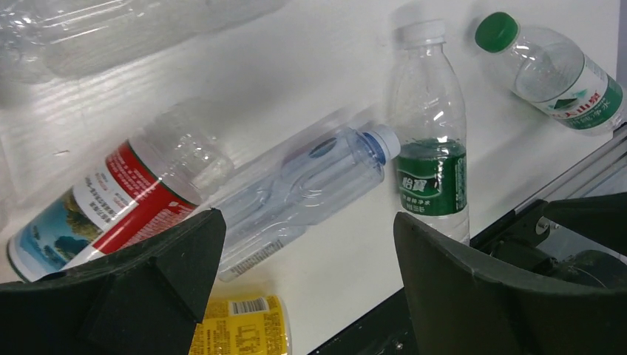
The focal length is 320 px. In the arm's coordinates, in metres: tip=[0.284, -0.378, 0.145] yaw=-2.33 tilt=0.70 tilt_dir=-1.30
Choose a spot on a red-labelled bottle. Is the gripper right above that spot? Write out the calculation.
Red-labelled bottle: pixel (111, 200)
Going straight down, the gripper lands at: (250, 157)
Error right in the picture ≈ -0.092 m
Error up in the picture ≈ -0.003 m
Picture right, in the arm's axes = (cos(yaw), sin(yaw)) = (cos(-2.33), sin(-2.33)) = (-0.688, -0.725)
Picture up, in the arm's axes = (-sin(yaw), cos(yaw)) = (0.725, -0.688)
Move = error right · picture right + error up · picture up = -0.092 · (-0.688, -0.725) + (-0.003) · (0.725, -0.688) = (0.061, 0.069) m
New position = tip + move = (0.284, -0.378) + (0.061, 0.069) = (0.345, -0.309) m
Length of the move = √(0.061² + 0.069²) = 0.092 m
Lined up (within 0.02 m)? 0.092 ≥ 0.02, so no
